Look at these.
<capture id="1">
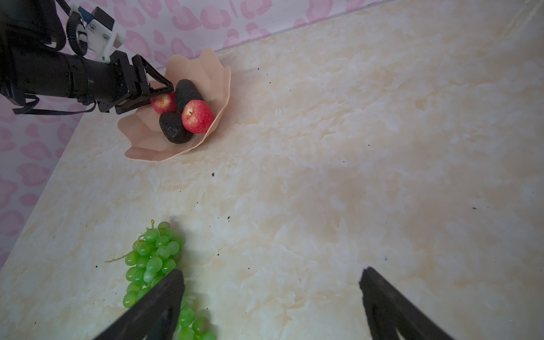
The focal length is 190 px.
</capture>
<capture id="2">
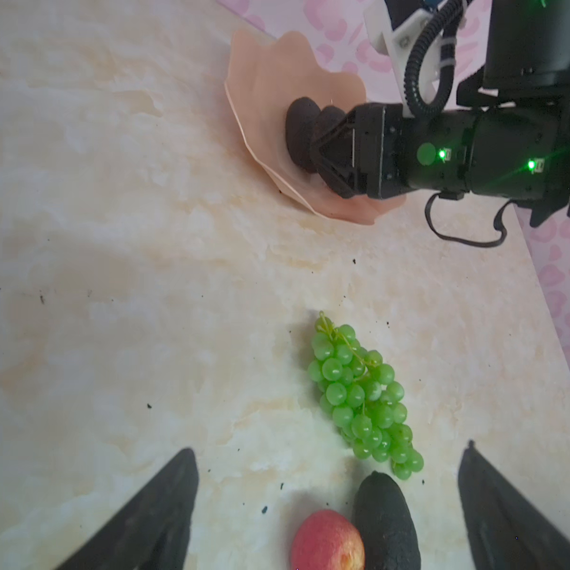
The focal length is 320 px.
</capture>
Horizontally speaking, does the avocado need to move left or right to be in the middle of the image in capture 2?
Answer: left
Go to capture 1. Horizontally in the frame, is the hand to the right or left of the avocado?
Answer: right
